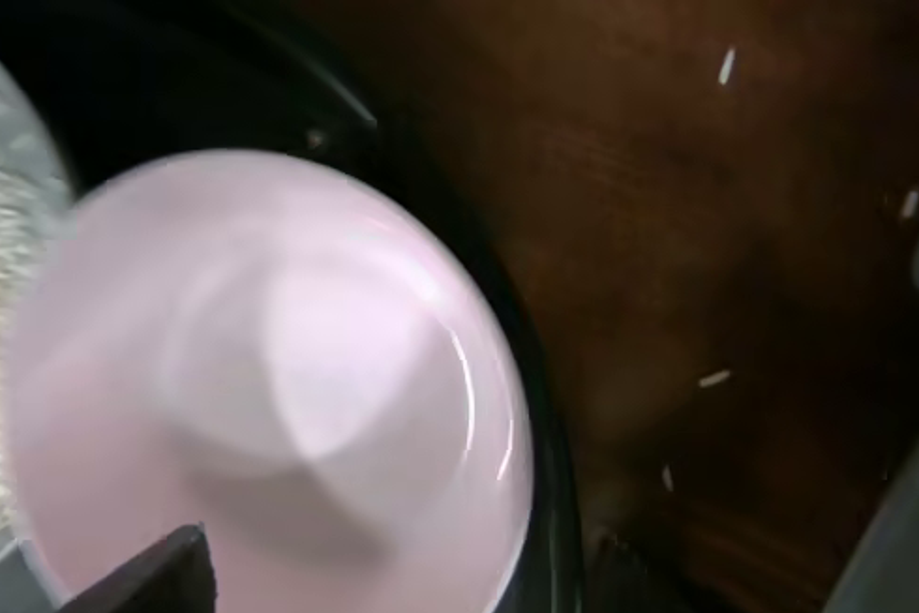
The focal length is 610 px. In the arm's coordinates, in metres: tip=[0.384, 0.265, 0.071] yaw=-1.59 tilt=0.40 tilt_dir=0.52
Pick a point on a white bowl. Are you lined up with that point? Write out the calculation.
White bowl: at (276, 392)
Spot straight below the gripper: (458, 446)
Error right in the image: about -0.053 m
Error up in the image: about 0.012 m
Image right, in the arm's axes = (cos(yaw), sin(yaw)) = (cos(-1.59), sin(-1.59)) = (-0.019, -1.000)
Image up, in the arm's axes = (-sin(yaw), cos(yaw)) = (1.000, -0.019)
Move = error right * image right + error up * image up = -0.053 * (-0.019, -1.000) + 0.012 * (1.000, -0.019) = (0.013, 0.053) m
New position = tip + move = (0.384, 0.265) + (0.013, 0.053) = (0.397, 0.318) m
Distance to move = sqrt(0.013^2 + 0.053^2) = 0.055 m
Lined up (within 0.02 m)? 0.055 >= 0.02, so no
